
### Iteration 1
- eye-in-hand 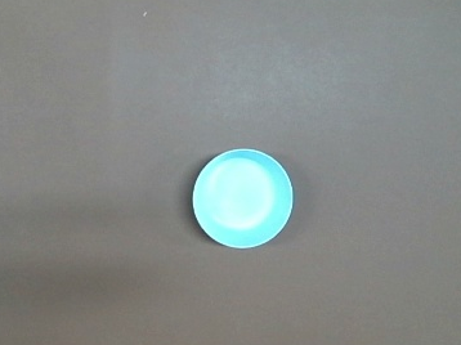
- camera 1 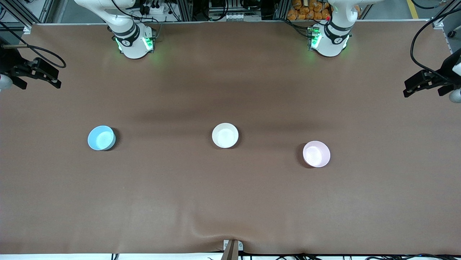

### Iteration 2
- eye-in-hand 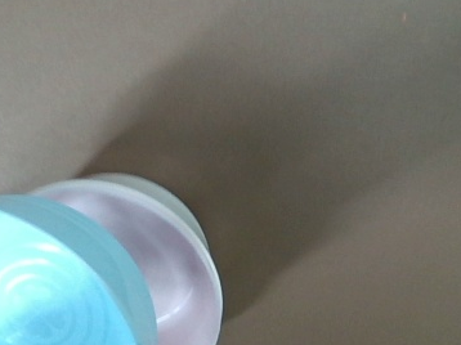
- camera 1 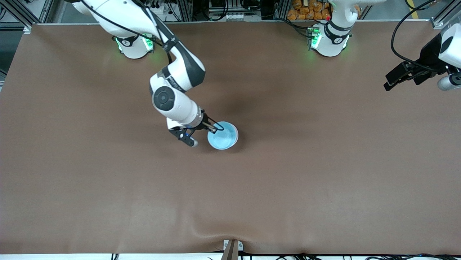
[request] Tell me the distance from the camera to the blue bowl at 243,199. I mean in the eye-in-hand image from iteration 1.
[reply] approx. 639 mm

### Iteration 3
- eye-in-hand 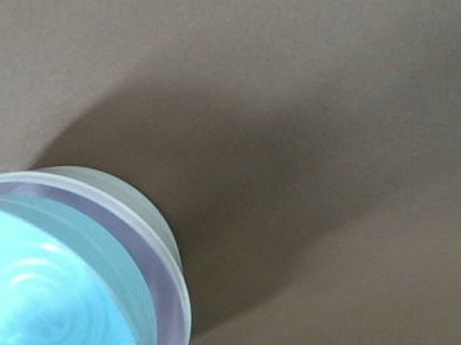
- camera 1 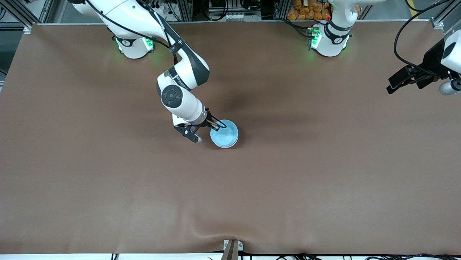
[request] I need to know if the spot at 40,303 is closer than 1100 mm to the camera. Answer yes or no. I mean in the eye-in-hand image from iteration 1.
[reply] yes
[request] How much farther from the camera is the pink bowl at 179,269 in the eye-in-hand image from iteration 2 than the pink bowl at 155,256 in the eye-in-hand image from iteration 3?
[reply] 58 mm
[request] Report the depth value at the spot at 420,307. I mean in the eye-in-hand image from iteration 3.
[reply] approx. 235 mm
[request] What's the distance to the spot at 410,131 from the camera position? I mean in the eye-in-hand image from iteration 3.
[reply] approx. 212 mm
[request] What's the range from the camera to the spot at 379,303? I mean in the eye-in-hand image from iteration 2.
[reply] approx. 274 mm
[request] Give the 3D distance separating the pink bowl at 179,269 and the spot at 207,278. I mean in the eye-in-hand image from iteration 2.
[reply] approx. 15 mm
